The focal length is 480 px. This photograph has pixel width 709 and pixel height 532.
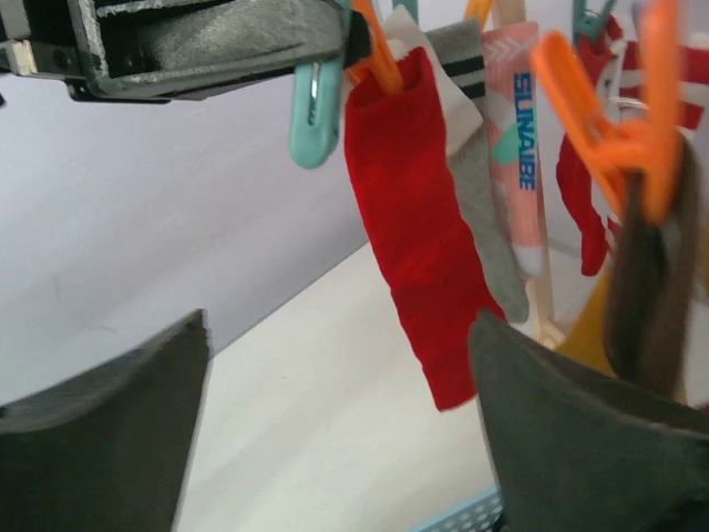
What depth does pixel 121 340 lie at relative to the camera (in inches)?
29.15

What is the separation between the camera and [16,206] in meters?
0.594

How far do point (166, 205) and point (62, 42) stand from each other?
577mm

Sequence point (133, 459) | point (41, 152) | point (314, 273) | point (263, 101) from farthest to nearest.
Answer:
point (314, 273), point (263, 101), point (41, 152), point (133, 459)

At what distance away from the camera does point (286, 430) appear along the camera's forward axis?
61.9 cm

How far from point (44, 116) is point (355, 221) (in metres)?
0.529

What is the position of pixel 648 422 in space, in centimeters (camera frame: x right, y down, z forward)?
(4.2, 2.2, 6.8)

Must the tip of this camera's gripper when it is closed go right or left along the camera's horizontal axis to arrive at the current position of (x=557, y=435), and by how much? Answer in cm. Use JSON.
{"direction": "right", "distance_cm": 4.2}

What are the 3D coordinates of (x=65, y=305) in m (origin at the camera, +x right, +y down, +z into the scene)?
(-0.414, 0.056, 0.673)

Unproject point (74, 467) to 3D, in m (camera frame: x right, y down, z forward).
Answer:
(-0.043, 0.031, 0.071)

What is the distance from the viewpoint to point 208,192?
0.736 meters

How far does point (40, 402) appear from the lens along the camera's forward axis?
0.080 m

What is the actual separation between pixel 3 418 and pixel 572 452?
92 millimetres

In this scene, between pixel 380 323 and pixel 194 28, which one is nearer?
pixel 194 28

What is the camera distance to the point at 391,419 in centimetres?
58.6

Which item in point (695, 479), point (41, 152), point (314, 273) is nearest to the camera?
point (695, 479)

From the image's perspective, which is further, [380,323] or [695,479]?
[380,323]

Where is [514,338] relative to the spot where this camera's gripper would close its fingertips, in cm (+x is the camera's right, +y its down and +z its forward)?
(4.3, 0.1, -3.2)

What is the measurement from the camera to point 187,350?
12.2 centimetres

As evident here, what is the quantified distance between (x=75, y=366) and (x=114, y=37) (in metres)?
0.697

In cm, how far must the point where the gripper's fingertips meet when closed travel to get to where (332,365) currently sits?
54.6

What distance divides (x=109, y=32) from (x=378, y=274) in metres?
0.667

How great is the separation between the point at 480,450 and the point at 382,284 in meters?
0.322

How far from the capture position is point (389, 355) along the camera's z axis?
2.176 ft

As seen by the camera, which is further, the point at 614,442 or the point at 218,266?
the point at 218,266

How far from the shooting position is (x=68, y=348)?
27.45 inches

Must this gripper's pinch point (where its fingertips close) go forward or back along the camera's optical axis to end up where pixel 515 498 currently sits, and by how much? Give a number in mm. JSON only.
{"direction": "back", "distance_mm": 38}
